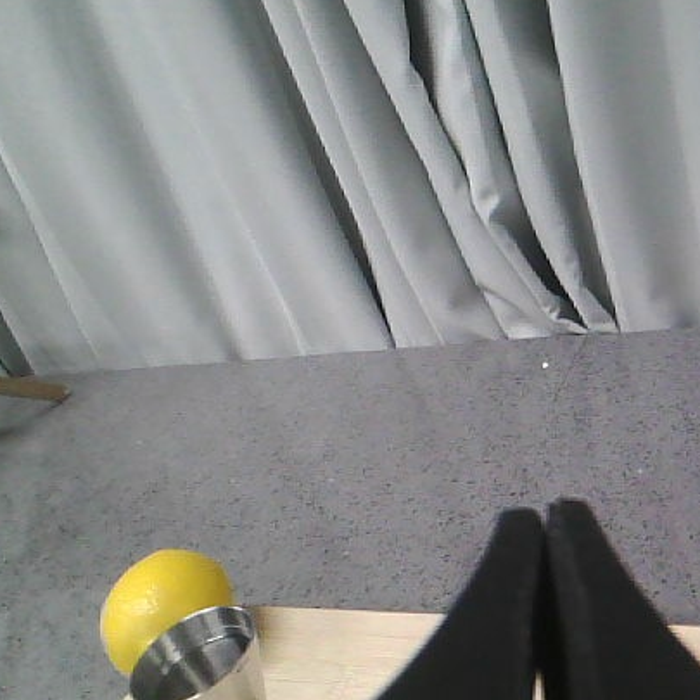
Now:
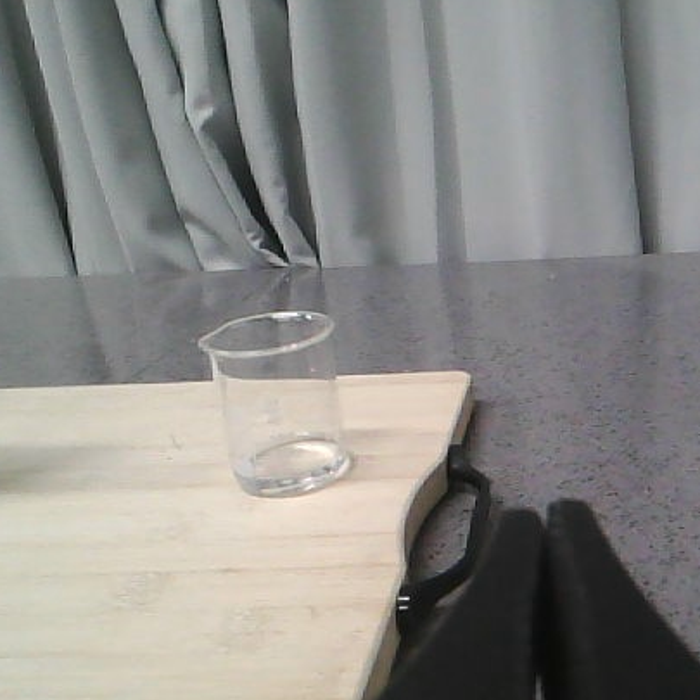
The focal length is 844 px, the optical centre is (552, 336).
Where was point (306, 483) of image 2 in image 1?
out of view
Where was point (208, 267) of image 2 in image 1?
[510, 334]
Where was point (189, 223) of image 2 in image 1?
[488, 293]
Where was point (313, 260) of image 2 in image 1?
[612, 326]
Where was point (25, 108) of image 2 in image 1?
[327, 202]
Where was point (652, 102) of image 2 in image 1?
out of view
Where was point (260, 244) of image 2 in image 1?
[558, 315]
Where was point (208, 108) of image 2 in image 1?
[494, 196]
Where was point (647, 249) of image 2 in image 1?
out of view
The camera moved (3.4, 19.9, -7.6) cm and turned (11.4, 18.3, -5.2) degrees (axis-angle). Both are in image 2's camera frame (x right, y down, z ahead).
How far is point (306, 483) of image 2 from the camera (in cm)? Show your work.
Match in image 1: out of view, so can't triangulate
Depth ≈ 34.1 cm
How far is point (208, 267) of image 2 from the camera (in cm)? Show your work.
Match in image 1: (510, 334)
Lens distortion: small
Corrected for the turn = (510, 334) rotated by (-11.4, -18.3, 5.2) degrees = (213, 494)
Parallax in y = 494 − 267 = 227 px
Pixels from centre = 494 − 336 = 158 px
Depth = (focal length × move down − pixels from centre × move ahead) / parallax = (844 × 19.9 − 158 × (-7.6)) / 227 = (16795.6 − (-1200.8)) / 227 = 17996.4 / 227 = 79.3 cm
